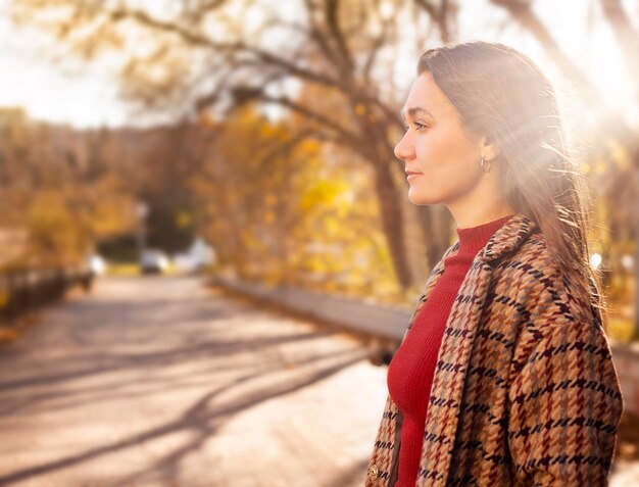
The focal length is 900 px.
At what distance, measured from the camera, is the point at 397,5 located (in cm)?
1833

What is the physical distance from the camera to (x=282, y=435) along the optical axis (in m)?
8.68

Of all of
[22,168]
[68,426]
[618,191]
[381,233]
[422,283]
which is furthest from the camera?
[22,168]

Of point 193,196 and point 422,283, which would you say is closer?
point 422,283

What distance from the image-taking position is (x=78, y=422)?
31.7 feet

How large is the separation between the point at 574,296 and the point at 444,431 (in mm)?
386

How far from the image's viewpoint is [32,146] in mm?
70938

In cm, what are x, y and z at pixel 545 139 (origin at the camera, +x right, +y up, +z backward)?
(49, 23, -197)

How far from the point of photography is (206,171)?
35781 millimetres

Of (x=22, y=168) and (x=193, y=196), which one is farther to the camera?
(x=22, y=168)

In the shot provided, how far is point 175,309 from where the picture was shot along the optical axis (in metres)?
29.6

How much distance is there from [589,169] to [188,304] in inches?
1184

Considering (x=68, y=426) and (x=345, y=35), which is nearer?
(x=68, y=426)

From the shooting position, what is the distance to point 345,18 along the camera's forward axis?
21578 mm

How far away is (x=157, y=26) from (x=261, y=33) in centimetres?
245

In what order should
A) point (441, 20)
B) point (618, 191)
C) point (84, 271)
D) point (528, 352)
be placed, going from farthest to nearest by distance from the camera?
1. point (84, 271)
2. point (618, 191)
3. point (441, 20)
4. point (528, 352)

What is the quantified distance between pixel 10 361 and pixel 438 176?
14.7 m

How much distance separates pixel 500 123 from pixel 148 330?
20.2 m

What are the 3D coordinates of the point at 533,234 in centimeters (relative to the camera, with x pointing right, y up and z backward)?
(47, 2, -197)

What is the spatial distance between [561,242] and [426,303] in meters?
0.39

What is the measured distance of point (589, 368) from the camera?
5.79 ft

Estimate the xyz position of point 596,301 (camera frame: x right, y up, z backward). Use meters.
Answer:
(0.62, -0.13, -2.02)

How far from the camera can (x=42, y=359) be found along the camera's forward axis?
15.7 meters
